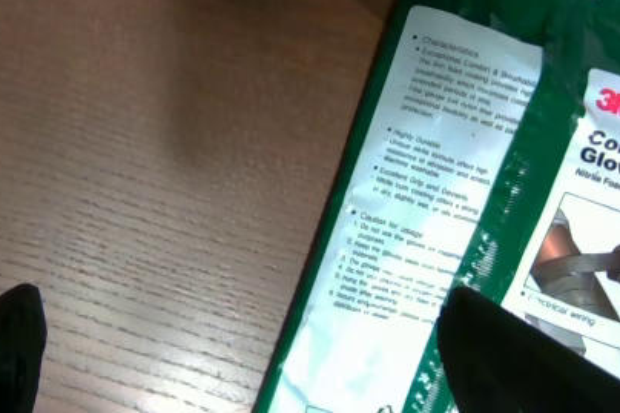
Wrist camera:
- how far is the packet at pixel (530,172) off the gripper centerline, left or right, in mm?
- Right by 106 millimeters.
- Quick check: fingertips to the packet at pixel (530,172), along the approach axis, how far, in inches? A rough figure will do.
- Around 3 inches.
